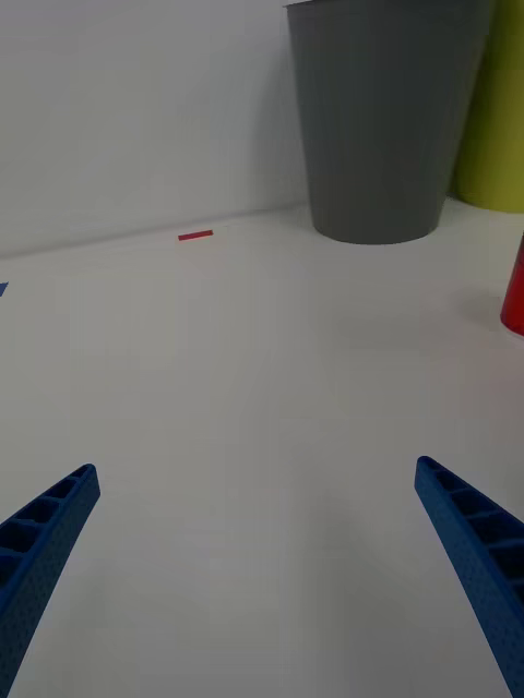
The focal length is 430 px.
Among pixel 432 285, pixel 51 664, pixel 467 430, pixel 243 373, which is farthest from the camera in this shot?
pixel 432 285

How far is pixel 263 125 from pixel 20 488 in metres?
0.491

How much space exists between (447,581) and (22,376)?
0.330m

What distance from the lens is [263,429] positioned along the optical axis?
0.903 feet

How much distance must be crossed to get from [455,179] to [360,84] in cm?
25.7

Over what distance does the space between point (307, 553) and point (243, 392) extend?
12.5 centimetres

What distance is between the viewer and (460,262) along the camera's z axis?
1.414ft

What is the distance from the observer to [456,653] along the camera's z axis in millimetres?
168

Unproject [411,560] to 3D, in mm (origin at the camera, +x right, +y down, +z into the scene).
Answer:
(70, 98, 199)

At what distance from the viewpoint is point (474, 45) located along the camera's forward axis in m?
0.377

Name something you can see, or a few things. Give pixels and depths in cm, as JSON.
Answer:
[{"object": "gray bin", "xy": [382, 115], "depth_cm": 39.9}, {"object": "light green bin", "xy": [496, 103], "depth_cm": 46.8}]

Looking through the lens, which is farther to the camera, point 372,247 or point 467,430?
point 372,247

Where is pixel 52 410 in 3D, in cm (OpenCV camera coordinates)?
(-15.0, 4.3, 31.0)

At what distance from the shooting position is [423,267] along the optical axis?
430 millimetres

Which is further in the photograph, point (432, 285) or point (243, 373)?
point (432, 285)

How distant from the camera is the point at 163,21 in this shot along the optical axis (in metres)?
0.463

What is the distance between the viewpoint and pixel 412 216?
0.466 meters

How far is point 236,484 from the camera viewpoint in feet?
0.798
